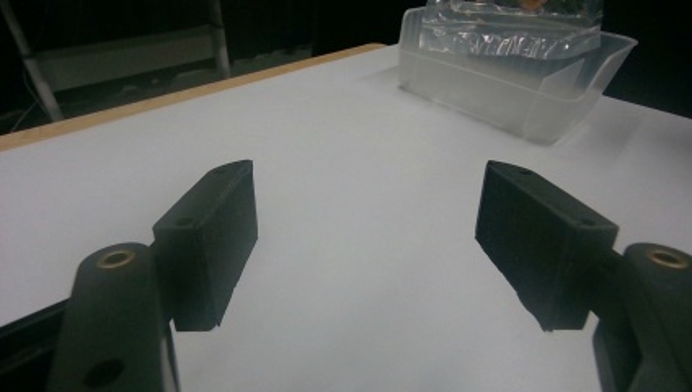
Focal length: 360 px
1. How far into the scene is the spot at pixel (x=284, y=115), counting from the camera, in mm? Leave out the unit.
395
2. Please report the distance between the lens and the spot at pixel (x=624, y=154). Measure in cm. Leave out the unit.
37.4
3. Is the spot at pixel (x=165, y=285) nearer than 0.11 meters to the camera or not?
Yep.
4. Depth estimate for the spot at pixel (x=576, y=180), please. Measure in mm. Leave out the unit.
327
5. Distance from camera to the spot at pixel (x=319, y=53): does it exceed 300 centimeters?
Nope.
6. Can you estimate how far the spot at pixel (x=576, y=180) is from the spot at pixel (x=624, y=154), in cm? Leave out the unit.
9.9
